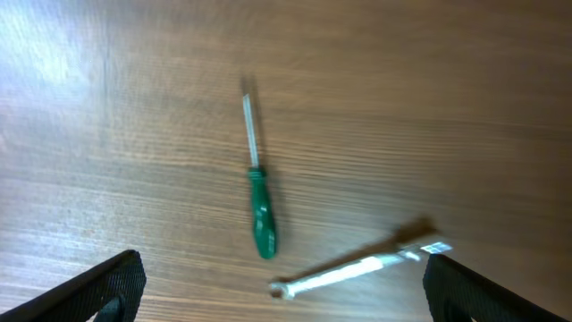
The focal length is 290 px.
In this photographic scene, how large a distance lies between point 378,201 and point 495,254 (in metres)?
0.114

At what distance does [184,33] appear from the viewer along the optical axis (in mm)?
193

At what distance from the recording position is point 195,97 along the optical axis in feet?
0.669

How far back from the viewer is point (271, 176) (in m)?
0.219

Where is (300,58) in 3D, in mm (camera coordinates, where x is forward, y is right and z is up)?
(198, 12, 69)

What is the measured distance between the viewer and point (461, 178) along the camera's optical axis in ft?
0.729

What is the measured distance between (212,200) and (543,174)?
0.845 ft

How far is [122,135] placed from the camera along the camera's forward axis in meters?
0.210

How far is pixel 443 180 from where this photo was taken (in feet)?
0.729

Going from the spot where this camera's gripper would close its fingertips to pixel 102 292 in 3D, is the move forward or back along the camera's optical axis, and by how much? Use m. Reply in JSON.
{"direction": "back", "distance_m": 0.021}

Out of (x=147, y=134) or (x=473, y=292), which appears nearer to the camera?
(x=473, y=292)

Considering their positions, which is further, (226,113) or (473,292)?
(226,113)

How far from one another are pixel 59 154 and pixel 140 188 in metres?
0.063

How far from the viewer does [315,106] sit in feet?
0.678

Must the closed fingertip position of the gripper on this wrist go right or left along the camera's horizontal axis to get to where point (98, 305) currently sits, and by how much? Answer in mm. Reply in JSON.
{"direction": "left", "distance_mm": 47}

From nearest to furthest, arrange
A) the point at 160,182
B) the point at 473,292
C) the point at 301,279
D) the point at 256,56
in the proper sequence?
the point at 473,292, the point at 256,56, the point at 160,182, the point at 301,279

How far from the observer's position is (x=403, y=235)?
234 mm

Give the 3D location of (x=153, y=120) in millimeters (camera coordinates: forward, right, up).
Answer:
(207, -93, 28)

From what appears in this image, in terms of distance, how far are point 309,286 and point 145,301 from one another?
141 millimetres

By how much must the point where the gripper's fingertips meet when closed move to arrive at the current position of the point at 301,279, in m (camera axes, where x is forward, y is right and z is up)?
(0.147, 0.015, -0.065)

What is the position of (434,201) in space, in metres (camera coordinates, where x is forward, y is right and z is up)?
(0.227, 0.119, -0.033)

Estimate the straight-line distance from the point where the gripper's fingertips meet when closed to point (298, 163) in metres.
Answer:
0.127

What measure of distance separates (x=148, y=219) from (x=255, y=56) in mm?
148

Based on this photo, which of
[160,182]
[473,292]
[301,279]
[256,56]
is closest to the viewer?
[473,292]

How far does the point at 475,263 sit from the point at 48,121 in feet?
1.153

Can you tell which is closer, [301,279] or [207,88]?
[207,88]

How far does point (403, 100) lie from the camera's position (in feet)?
0.678
